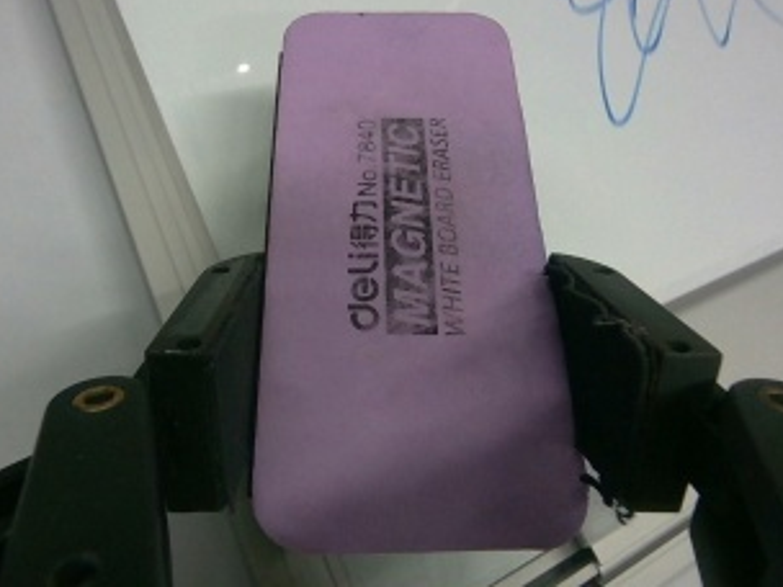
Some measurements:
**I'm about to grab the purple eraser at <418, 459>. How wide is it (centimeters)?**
4.8cm

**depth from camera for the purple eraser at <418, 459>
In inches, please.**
3.3in

